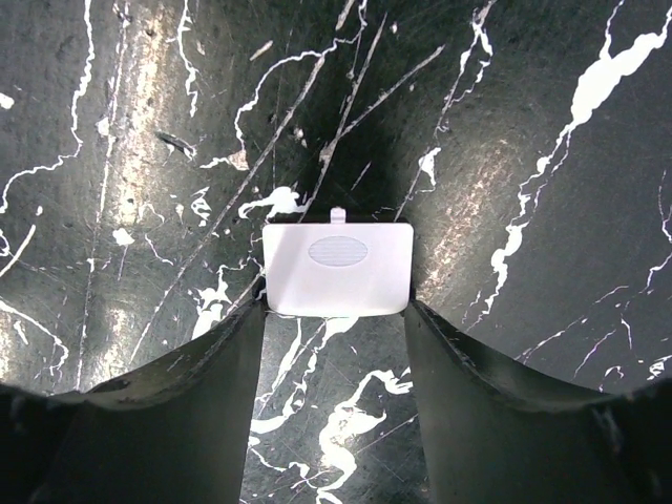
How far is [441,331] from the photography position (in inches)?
4.30

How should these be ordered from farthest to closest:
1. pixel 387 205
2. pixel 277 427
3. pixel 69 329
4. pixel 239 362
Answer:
1. pixel 277 427
2. pixel 69 329
3. pixel 387 205
4. pixel 239 362

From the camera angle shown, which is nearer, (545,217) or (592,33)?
(592,33)

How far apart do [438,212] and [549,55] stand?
5.3cm

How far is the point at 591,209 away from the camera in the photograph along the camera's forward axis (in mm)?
134

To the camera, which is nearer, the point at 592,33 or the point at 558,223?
the point at 592,33

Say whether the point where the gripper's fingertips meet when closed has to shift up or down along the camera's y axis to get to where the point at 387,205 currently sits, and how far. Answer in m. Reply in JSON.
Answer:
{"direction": "up", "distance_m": 0.036}

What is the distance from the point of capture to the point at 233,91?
0.377ft

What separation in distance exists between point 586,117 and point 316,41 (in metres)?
0.081

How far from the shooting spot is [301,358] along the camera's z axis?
165 millimetres

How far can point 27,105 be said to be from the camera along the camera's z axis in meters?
0.116

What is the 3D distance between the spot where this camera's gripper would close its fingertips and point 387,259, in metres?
0.029

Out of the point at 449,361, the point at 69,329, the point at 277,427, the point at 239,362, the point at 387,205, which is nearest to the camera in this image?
the point at 449,361

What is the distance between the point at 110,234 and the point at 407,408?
0.137 metres

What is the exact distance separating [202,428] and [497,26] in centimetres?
12.0

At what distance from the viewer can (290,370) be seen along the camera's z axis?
0.550 ft

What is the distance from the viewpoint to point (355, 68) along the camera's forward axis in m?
0.112

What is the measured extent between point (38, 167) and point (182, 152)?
0.045m

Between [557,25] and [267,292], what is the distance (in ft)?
0.384

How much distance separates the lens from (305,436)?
7.41 inches

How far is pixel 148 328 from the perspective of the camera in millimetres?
156

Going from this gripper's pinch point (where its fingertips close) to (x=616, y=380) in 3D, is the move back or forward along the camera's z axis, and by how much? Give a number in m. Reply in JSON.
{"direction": "forward", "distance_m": 0.023}

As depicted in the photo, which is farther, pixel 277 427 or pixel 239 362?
pixel 277 427

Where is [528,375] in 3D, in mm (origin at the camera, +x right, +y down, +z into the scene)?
(37, 23, 80)

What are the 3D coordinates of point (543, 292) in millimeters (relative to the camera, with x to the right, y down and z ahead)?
(74, 13, 150)

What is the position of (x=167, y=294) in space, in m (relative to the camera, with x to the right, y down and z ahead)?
(-0.063, 0.014, 0.149)

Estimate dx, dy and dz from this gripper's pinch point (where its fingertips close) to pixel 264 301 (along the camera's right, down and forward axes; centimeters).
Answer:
(-2.6, -0.3, 0.1)
